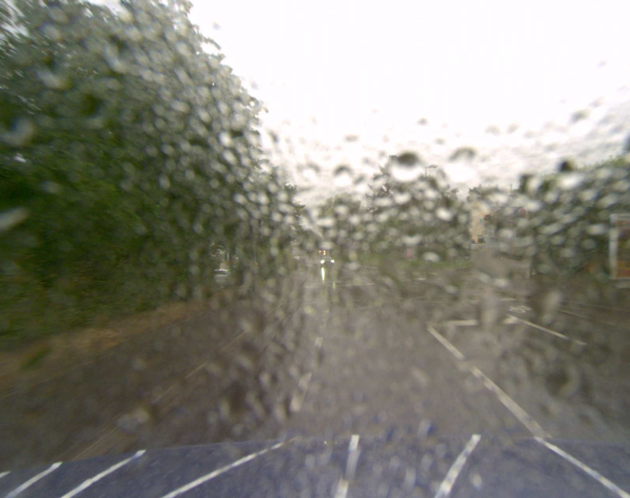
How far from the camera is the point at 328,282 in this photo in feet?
65.0

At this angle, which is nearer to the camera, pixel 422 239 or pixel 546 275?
pixel 546 275

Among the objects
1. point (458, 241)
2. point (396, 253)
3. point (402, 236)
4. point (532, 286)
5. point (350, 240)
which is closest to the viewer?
point (532, 286)

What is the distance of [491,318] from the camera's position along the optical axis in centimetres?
772

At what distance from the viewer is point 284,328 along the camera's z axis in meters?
8.32

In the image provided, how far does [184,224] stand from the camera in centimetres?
1012

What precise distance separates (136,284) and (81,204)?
2084 mm

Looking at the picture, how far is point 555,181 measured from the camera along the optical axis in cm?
1274

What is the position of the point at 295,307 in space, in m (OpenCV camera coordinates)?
(-0.53, 1.87, 11.50)

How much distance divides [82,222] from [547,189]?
1506 cm

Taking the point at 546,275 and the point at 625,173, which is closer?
the point at 625,173

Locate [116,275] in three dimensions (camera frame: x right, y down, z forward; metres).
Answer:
(-3.69, 0.51, 7.29)

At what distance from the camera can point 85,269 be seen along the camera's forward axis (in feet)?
21.8

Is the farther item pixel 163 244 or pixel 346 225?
pixel 346 225

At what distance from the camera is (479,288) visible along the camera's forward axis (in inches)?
518

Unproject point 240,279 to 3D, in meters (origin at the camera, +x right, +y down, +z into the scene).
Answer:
(-4.84, 2.09, 25.10)

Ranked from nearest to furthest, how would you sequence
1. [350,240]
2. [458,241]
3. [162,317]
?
[162,317]
[458,241]
[350,240]

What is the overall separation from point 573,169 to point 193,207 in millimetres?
13490

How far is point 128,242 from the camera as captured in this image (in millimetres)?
6444

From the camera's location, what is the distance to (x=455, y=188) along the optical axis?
57.2m

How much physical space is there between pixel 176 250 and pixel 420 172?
54212mm

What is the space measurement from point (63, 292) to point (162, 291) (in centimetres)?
305

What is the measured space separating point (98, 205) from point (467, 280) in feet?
49.1
